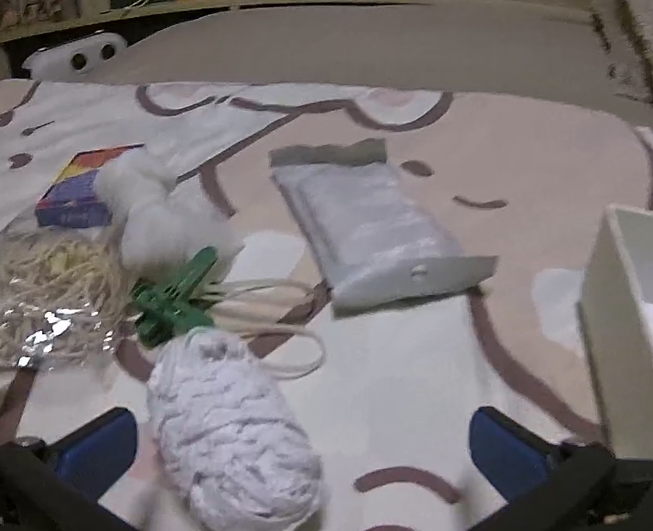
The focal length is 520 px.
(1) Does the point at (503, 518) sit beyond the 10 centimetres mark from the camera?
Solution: nope
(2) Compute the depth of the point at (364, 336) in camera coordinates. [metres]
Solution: Close to 0.229 metres.
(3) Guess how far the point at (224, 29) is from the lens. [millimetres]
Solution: Maybe 767 millimetres.
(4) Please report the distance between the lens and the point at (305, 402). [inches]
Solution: Around 7.9 inches.
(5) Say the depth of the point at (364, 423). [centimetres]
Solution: I'd estimate 19.3 centimetres.
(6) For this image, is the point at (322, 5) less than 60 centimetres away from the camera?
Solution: nope
